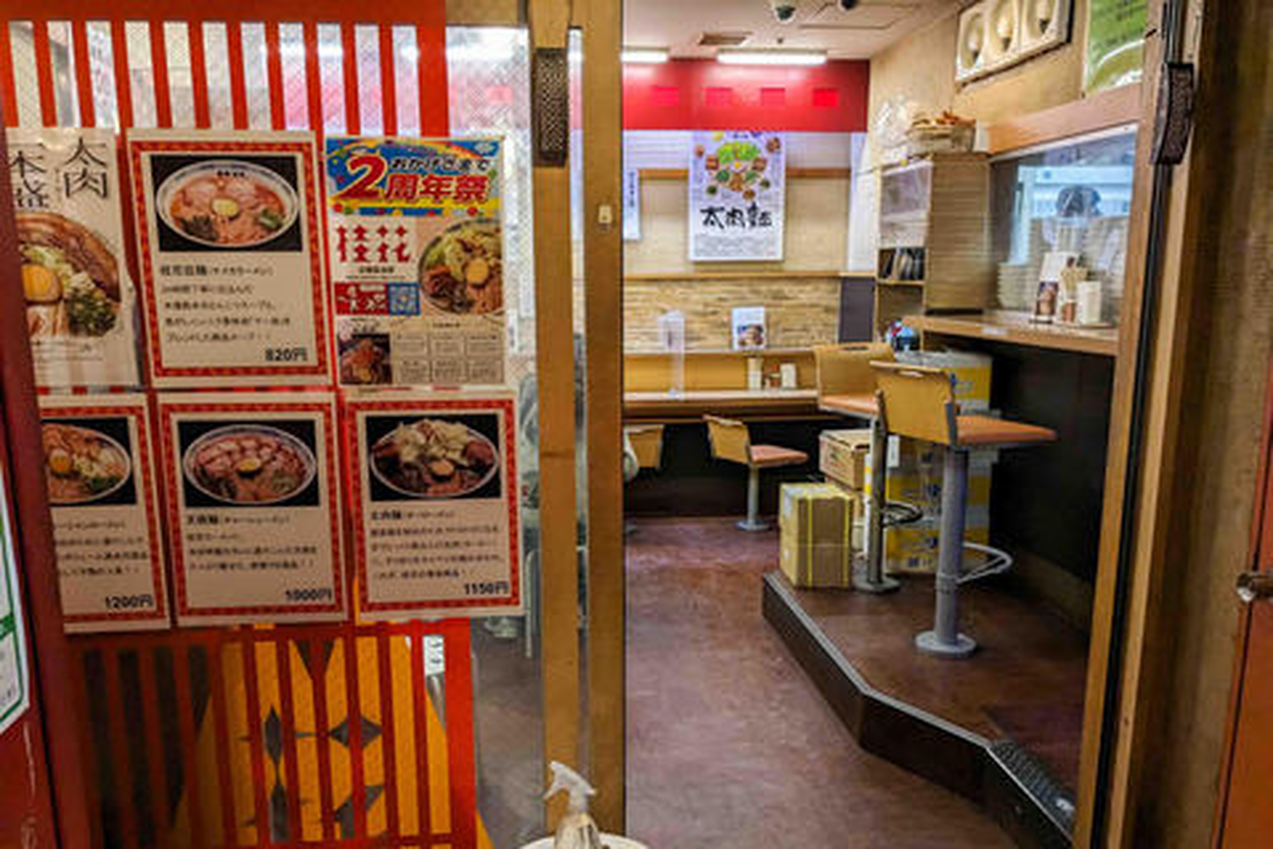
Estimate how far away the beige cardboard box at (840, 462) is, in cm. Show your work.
Edge pixels: (848, 429), (848, 489)
True span: about 33.9 cm
Span in pixels = 489 - 429 = 60 px
Focal length: about 850 px
Depth = focal length * true span / span in pixels = 850 * 33.9 / 60 = 480.2 cm
